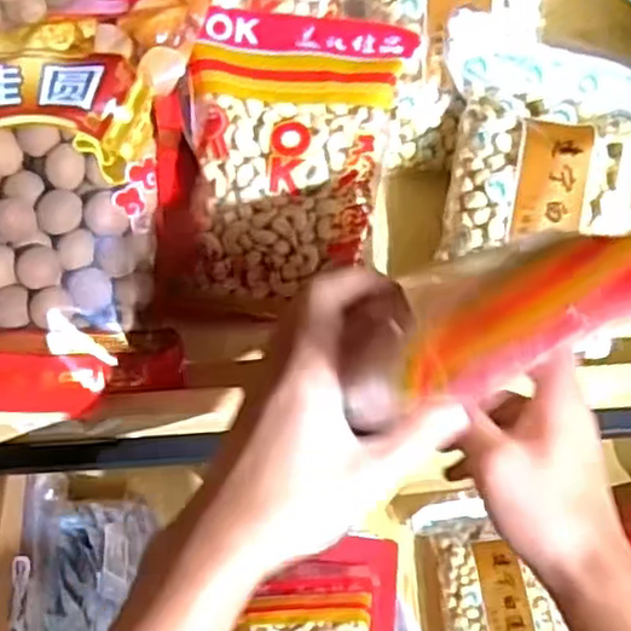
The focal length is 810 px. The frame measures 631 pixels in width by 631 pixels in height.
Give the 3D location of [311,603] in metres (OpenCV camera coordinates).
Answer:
(-0.004, 0.287, 0.787)

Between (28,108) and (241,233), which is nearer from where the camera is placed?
(28,108)

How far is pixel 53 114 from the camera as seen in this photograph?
46.7 centimetres

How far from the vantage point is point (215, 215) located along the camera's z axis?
1.750ft

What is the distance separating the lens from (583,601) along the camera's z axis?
1.235 ft

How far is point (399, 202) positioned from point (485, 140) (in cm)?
8.2

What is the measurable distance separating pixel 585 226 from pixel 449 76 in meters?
0.136

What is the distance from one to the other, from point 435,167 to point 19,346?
1.047ft

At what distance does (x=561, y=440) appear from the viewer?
0.405 m

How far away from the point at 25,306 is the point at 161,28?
7.45 inches

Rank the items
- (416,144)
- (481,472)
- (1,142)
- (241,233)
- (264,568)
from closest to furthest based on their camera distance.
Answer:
(264,568) → (481,472) → (1,142) → (241,233) → (416,144)

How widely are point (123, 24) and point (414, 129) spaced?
0.213 m

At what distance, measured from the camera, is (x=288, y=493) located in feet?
1.179

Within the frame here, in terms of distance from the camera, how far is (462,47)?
571 millimetres

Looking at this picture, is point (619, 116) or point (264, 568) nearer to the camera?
point (264, 568)

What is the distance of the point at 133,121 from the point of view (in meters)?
0.484

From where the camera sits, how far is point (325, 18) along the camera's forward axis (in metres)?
0.558

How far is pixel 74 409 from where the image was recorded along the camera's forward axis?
0.473 meters

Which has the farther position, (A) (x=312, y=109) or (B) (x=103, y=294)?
(A) (x=312, y=109)

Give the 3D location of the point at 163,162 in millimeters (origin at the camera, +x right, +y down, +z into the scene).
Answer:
(-104, -103, 549)

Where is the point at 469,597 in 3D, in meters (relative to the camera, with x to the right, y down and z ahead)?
(0.151, 0.281, 0.806)

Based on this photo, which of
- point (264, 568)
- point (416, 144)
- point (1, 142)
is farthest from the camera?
point (416, 144)

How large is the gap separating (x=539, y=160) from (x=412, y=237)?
110mm
